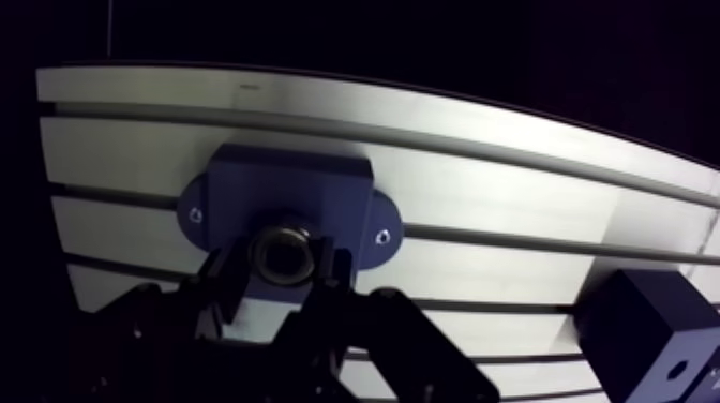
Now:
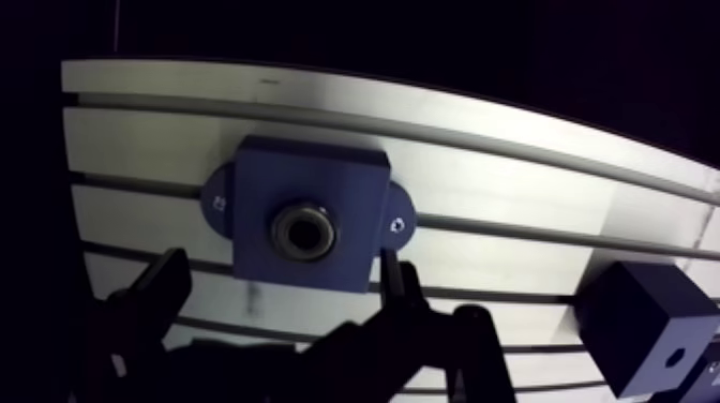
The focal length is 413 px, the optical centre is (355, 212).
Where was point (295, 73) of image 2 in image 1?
[273, 77]
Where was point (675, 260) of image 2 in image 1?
[679, 267]
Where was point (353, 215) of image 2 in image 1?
[336, 229]
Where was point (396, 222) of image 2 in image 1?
[382, 234]
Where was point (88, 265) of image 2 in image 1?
[72, 277]
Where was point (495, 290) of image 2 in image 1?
[490, 301]
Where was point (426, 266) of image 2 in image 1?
[416, 277]
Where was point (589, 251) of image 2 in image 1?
[590, 259]
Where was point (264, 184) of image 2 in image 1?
[241, 197]
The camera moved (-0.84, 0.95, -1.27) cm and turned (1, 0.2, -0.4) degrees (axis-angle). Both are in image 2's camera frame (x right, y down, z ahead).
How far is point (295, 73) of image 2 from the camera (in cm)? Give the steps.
In image 1: (273, 77)
Lens distortion: too large to triangulate
Depth by eye ≈ 19.6 cm
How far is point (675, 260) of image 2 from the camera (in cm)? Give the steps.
In image 1: (679, 267)
Lens distortion: too large to triangulate
Depth by eye ≈ 26.1 cm
